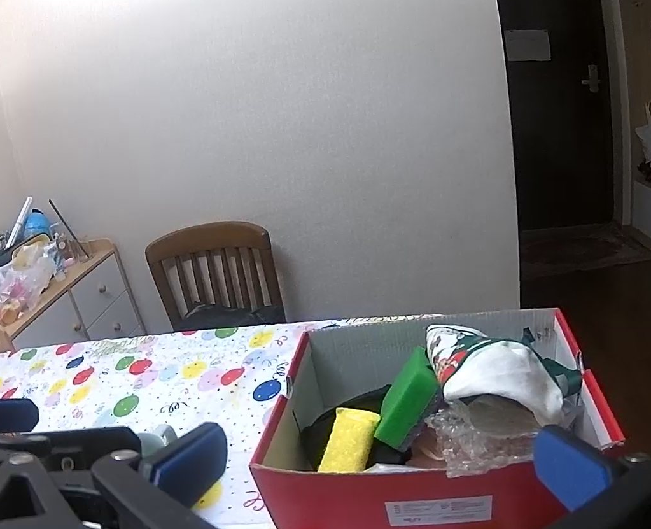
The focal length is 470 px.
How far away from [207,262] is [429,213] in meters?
0.703

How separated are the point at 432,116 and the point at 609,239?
81.68 inches

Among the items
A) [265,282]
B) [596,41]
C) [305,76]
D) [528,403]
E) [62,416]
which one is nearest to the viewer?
[528,403]

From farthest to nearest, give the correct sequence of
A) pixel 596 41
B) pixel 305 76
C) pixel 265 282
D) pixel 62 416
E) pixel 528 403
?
1. pixel 596 41
2. pixel 265 282
3. pixel 305 76
4. pixel 62 416
5. pixel 528 403

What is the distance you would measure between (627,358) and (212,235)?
5.270 ft

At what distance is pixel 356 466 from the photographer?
36.5 cm

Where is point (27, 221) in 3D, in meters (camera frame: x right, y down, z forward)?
(-1.014, -0.173, 1.372)

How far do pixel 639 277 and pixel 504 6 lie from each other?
5.943ft

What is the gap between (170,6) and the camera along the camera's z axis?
1.217 meters

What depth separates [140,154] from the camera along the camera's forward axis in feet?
4.555

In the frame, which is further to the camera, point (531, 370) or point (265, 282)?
point (265, 282)

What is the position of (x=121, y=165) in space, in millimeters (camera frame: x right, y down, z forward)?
(-659, -326, 1405)

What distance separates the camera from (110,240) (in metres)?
1.499

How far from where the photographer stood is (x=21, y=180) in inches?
57.10

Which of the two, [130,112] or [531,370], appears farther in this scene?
[130,112]

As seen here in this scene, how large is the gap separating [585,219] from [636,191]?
1.425 feet

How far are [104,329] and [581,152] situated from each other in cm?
286.2

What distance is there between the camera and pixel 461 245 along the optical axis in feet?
4.568

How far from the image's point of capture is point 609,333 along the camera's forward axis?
1760 mm

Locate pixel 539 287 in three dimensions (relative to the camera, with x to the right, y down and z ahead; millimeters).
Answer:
(1098, 102, 2264)

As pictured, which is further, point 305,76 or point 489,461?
point 305,76

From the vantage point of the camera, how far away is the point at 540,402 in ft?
0.887

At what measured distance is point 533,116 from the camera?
2.674 metres
